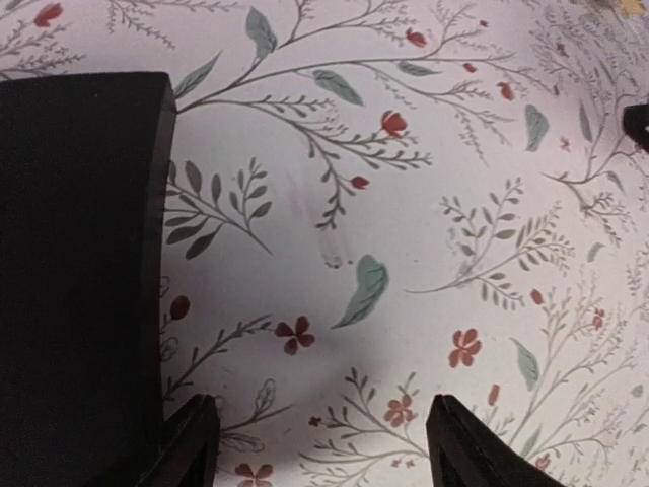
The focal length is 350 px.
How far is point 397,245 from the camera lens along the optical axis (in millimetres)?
123

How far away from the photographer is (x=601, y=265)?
0.156 metres

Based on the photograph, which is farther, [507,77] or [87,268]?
[507,77]

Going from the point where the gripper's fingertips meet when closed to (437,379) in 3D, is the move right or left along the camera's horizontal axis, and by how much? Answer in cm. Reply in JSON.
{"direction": "right", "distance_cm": 4.4}

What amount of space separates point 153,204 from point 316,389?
0.078 m

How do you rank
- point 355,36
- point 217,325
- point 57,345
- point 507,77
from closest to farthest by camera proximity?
point 57,345
point 217,325
point 355,36
point 507,77

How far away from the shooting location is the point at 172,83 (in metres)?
0.111

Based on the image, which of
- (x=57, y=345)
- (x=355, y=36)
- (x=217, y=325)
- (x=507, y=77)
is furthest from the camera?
(x=507, y=77)

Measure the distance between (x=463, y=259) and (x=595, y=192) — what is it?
0.120 m

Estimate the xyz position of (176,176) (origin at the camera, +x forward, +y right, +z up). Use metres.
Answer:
(0.108, -0.048, 0.021)

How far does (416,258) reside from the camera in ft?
0.409

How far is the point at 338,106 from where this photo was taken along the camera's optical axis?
12.6cm

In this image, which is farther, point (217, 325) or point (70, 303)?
point (217, 325)

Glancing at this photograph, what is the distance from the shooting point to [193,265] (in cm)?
10.5

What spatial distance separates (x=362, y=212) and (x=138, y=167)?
0.248 ft

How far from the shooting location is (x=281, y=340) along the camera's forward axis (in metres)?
0.109

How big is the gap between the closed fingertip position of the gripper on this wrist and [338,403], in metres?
0.018

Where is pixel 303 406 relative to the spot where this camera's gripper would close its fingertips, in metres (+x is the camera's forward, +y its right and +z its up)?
(0.014, -0.006, -0.005)

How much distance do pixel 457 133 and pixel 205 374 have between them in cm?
13.7

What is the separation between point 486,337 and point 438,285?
33 millimetres

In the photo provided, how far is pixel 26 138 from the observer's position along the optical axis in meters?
0.072

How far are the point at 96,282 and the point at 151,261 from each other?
0.060 ft

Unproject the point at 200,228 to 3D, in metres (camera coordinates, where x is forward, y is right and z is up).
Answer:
(0.107, -0.039, 0.003)

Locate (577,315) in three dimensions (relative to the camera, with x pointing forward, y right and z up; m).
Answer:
(0.145, 0.135, -0.040)

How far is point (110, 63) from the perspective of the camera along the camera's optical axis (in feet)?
0.347

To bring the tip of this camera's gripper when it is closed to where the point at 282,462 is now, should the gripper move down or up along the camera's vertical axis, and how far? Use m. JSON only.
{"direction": "down", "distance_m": 0.025}

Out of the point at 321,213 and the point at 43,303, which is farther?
the point at 321,213
